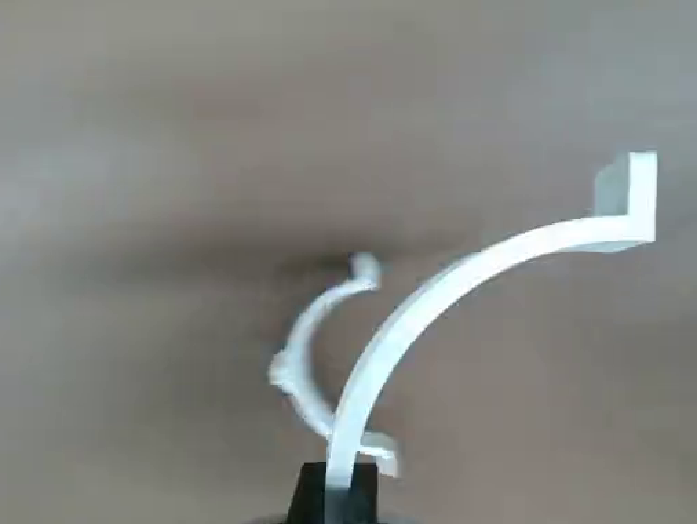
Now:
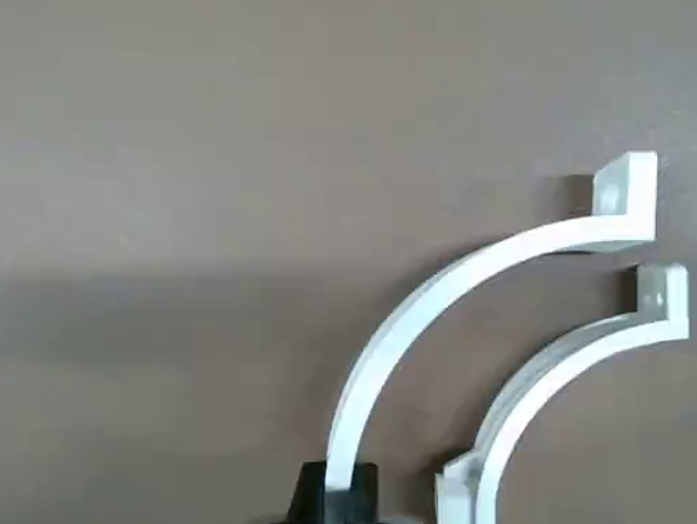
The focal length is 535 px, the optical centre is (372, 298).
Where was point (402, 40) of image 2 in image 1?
[250, 148]
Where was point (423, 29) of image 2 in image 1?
[259, 142]
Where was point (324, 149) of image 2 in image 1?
[219, 205]
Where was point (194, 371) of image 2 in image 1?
[170, 320]
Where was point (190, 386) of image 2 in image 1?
[169, 327]
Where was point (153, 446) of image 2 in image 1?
[155, 358]
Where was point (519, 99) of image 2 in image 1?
[310, 174]
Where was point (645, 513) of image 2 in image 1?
[397, 378]
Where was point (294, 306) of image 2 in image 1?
[214, 284]
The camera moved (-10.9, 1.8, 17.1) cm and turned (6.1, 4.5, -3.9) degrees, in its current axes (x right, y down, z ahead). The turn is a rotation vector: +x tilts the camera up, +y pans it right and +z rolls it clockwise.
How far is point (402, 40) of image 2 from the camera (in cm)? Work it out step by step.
In image 1: (250, 148)
Lens distortion: small
With the camera's turn undone = (250, 148) rotated by (-6.1, -4.5, 3.9) degrees = (217, 196)
Shift in x = 217 − 402 = -185 px
Pixels from centre = 217 − 372 = -155 px
Depth = (focal length × move right − pixels from centre × move ahead) / shift = (535 × (-10.9) − (-155) × 17.1) / (-185) = (-5831.5 − (-2650.5)) / (-185) = -3181 / (-185) = 17.2 cm
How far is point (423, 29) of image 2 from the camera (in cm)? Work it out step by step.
In image 1: (259, 142)
Lens distortion: small
With the camera's turn undone = (259, 142) rotated by (-6.1, -4.5, 3.9) degrees = (227, 191)
Shift in x = 227 − 423 = -196 px
Pixels from centre = 227 − 372 = -145 px
Depth = (focal length × move right − pixels from centre × move ahead) / shift = (535 × (-10.9) − (-145) × 17.1) / (-196) = (-5831.5 − (-2479.5)) / (-196) = -3352 / (-196) = 17.1 cm
